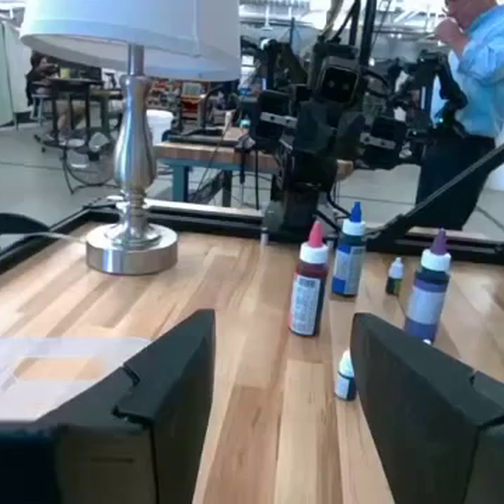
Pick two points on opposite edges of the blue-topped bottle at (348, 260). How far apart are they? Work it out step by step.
Actual size ≈ 12.2 cm
Opposite edges: (344, 296), (357, 201)
Size in pixels = sqrt((357 - 344)^2 + (296 - 201)^2) = 96 px
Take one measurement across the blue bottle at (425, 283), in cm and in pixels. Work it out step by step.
Actual size ≈ 3.4 cm
Opposite edges: (413, 280), (447, 288)
Size in pixels = sqrt((447 - 413)^2 + (288 - 280)^2) = 35 px
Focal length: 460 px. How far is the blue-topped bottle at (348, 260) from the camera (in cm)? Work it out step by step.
Distance = focal length * actual size / size in pixels = 460 * 12.2 / 96 = 58.5 cm
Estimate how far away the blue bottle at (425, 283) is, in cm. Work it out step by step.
Distance = focal length * actual size / size in pixels = 460 * 3.4 / 35 = 44.7 cm
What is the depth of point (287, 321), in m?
0.518
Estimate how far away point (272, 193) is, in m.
0.821
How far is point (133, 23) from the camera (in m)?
0.433
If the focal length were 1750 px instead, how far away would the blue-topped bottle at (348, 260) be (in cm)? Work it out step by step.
Distance = focal length * actual size / size in pixels = 1750 * 12.2 / 96 = 222.4 cm
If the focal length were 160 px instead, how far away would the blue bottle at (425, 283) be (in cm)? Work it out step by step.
Distance = focal length * actual size / size in pixels = 160 * 3.4 / 35 = 15.5 cm
